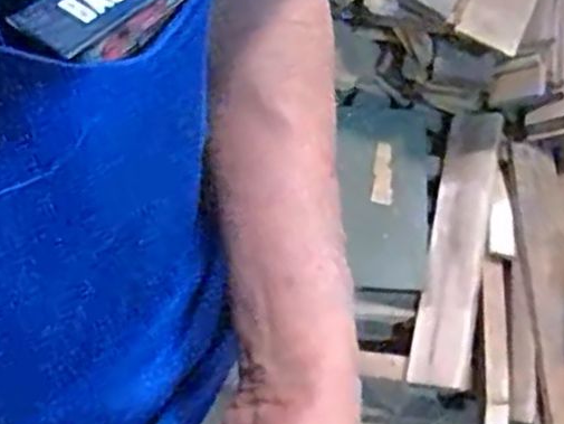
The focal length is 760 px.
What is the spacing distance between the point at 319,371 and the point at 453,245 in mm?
922

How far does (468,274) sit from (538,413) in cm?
22.1

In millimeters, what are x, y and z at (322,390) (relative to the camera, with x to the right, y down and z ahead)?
(16, 71, 309)

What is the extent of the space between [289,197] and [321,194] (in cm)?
1.5

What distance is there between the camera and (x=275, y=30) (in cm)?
37.7

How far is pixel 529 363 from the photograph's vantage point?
1088mm

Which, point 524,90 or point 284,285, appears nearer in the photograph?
point 284,285

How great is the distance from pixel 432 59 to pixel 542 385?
0.517 metres

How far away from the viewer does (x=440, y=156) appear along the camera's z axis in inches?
50.43

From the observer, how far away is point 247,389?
336 millimetres

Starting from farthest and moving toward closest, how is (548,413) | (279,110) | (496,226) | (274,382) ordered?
(496,226), (548,413), (279,110), (274,382)

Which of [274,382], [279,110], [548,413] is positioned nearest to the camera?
[274,382]

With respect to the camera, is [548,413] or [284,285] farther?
[548,413]

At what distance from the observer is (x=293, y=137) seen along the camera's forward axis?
1.217ft

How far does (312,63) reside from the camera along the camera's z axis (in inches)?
15.31

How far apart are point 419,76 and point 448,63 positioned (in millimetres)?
60

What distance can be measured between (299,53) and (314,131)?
41 mm

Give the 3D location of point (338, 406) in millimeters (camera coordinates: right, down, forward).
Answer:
(23, 77, 308)

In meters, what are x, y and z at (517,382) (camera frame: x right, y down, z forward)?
(0.332, 0.238, 1.085)

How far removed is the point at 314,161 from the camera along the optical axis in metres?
0.370

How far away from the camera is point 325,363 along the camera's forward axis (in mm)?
318

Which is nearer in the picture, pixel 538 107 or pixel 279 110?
pixel 279 110

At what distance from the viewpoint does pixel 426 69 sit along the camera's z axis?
1.224 metres
